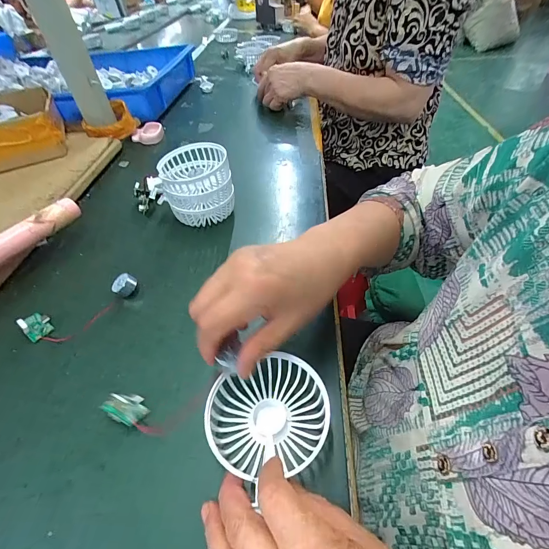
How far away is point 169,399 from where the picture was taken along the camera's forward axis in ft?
0.889

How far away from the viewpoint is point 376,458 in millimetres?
314

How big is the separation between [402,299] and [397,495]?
36.0 cm

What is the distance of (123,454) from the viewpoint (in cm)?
24.6

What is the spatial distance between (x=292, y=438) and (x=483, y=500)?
0.132 m

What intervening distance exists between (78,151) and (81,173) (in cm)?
7.6

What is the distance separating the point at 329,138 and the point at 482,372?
0.668 m

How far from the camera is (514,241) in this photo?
0.228m

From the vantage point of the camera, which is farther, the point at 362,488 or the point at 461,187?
the point at 362,488

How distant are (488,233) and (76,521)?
1.218 ft

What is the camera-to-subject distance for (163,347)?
0.306m

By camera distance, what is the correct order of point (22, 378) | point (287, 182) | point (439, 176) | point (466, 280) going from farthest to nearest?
point (287, 182), point (439, 176), point (22, 378), point (466, 280)

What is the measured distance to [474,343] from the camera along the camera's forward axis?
246 mm

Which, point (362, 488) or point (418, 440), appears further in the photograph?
point (362, 488)

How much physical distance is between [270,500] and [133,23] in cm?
175.9

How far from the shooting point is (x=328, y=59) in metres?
0.727

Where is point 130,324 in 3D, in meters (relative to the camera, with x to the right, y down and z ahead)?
(-0.147, 0.052, 0.327)

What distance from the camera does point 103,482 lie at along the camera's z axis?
0.234 m

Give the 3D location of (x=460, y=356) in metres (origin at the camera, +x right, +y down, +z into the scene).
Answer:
(0.156, 0.069, 0.256)

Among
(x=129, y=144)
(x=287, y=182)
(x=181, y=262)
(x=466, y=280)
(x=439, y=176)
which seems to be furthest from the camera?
(x=129, y=144)

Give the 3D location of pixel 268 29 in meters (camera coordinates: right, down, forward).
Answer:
(-0.017, -0.887, 1.118)

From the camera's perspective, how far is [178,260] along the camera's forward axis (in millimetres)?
387

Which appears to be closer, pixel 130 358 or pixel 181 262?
pixel 130 358
